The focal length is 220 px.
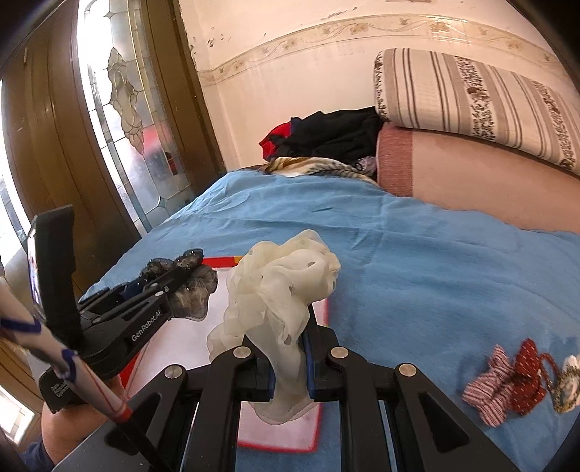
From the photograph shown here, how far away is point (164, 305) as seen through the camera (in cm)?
14.1

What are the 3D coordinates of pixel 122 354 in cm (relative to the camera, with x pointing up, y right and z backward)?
(-6.0, -9.5, -9.3)

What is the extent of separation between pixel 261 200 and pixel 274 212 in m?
0.075

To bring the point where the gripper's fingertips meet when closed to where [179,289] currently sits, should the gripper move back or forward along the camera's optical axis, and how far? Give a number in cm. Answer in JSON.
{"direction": "forward", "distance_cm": 6.6}

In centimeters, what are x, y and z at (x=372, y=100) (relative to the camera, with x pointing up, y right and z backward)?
(54.2, 31.0, -62.5)

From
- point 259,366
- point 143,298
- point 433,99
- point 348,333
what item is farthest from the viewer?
point 433,99

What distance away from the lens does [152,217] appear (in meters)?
0.891

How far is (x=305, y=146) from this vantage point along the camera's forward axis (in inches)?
26.99

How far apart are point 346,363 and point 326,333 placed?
0.021m

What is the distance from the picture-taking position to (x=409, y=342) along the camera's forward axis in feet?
0.703

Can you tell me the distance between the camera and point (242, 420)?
0.583 feet

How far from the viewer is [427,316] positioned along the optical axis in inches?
9.08

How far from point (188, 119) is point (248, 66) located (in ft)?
1.278

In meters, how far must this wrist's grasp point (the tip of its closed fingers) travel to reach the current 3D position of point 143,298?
0.110

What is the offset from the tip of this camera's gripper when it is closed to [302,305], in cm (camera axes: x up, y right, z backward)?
(1.2, 0.6, 3.1)

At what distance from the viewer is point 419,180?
458 millimetres

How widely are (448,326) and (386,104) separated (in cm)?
47.4

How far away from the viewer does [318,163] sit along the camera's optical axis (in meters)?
0.602

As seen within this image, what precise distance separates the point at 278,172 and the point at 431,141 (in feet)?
1.528

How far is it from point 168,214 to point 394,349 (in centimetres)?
105.6

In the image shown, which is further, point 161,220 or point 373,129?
point 161,220

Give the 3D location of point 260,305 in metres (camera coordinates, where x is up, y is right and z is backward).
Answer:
(-0.023, -0.011, -0.092)

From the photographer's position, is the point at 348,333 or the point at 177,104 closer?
the point at 348,333

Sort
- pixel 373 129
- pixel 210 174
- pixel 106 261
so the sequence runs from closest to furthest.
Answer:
pixel 373 129
pixel 106 261
pixel 210 174

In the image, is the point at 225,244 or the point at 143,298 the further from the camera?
the point at 225,244

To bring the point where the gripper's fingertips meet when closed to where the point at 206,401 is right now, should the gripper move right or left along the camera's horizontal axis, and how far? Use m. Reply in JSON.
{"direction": "left", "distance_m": 0.024}

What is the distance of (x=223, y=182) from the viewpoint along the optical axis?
2.245ft
